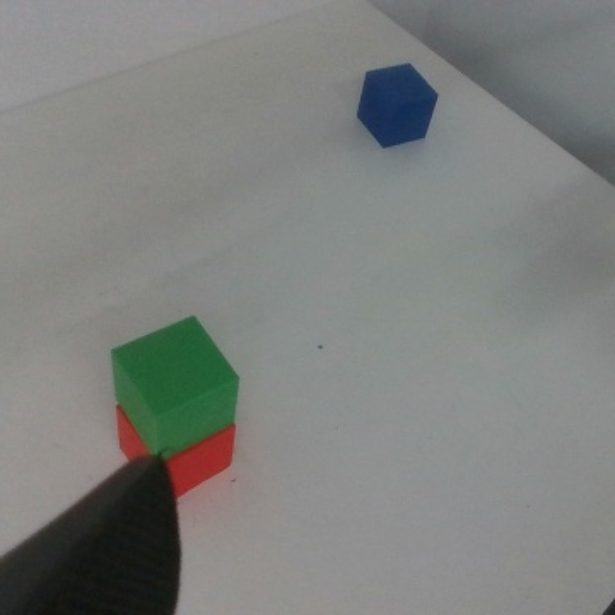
(1) To carry the blue cube at (398, 96) over to the green cube at (175, 378), should the arm head toward the left side of the frame?
Solution: yes
(2) Viewing this photo upside down, on which side of the blue cube at (398, 96) does the green cube at (175, 378) appear: right or left?
Solution: right
